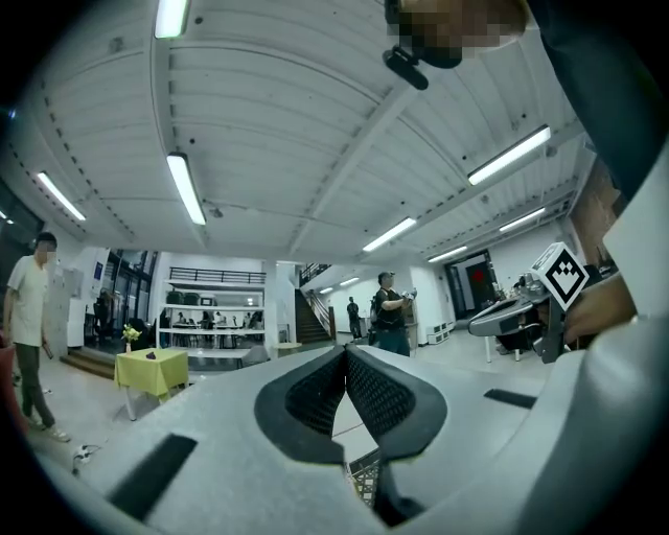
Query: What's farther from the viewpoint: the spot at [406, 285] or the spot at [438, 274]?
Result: Probably the spot at [438, 274].
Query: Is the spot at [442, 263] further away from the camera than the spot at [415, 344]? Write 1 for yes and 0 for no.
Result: 1
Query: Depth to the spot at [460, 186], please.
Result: I'd say 205 centimetres.
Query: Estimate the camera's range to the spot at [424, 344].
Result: It's about 392 centimetres away.
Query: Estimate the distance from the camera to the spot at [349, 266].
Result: Looks like 492 centimetres.
